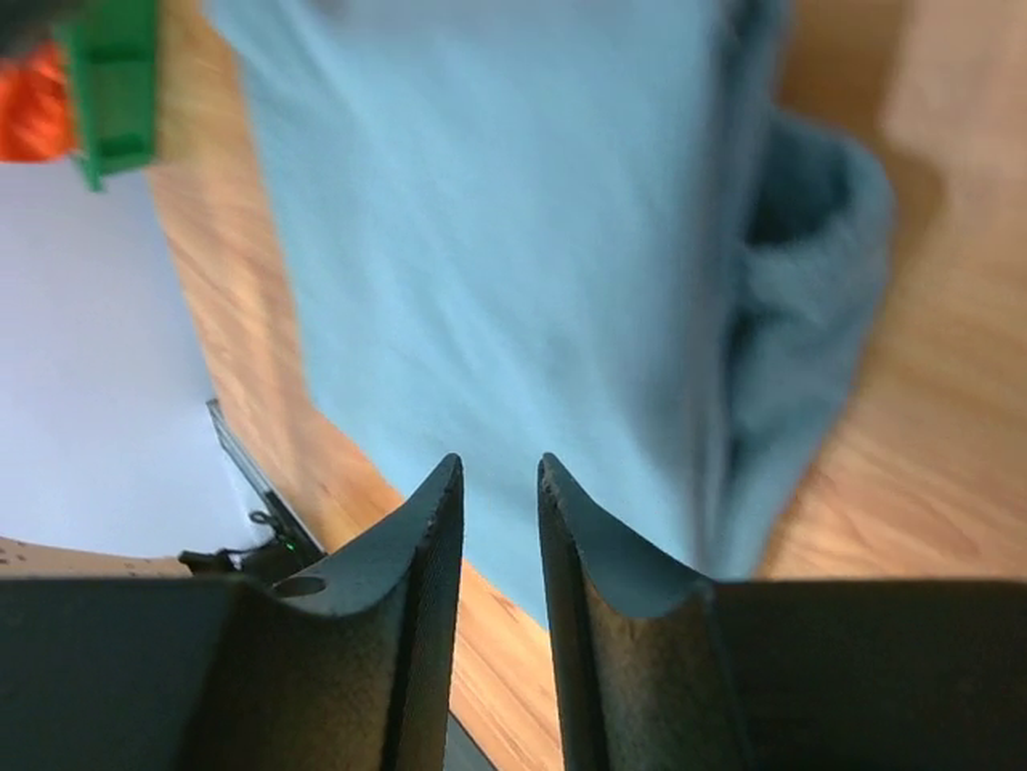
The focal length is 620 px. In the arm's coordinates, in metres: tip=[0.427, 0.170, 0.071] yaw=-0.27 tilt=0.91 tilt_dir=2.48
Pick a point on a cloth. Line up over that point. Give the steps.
Cloth: pixel (565, 240)
Where the gripper would land: (597, 415)
Error right in the image ≈ -0.017 m
Error up in the image ≈ 0.043 m
Image right, in the arm's axes = (cos(yaw), sin(yaw)) = (cos(-0.27), sin(-0.27)) = (0.964, -0.267)
Image up, in the arm's axes = (-sin(yaw), cos(yaw)) = (0.267, 0.964)
Move = error right · image right + error up · image up = -0.017 · (0.964, -0.267) + 0.043 · (0.267, 0.964) = (-0.005, 0.046) m
Target = tip + move = (0.427, 0.170) + (-0.005, 0.046) = (0.422, 0.216) m
Distance to move = √((-0.005)² + 0.046²) = 0.046 m
Lined up before moving (within 0.02 m)? 0.046 ≥ 0.02, so no
